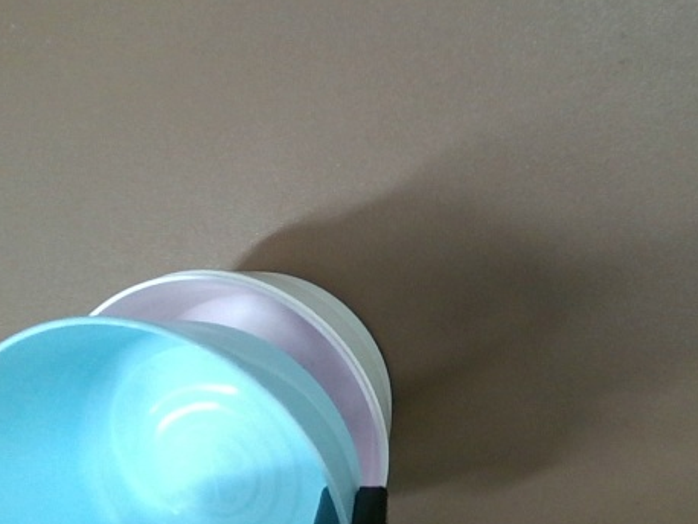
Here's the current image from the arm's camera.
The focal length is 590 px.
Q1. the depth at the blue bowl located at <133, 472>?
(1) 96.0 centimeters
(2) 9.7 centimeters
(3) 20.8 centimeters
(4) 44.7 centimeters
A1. (3) 20.8 centimeters

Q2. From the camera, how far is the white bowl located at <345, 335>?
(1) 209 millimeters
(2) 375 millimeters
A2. (1) 209 millimeters

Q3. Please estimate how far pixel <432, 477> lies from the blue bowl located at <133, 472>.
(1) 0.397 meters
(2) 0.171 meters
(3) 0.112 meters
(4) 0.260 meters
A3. (3) 0.112 meters

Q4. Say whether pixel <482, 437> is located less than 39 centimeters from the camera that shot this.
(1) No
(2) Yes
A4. (2) Yes

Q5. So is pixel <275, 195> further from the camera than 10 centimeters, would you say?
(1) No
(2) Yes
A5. (2) Yes

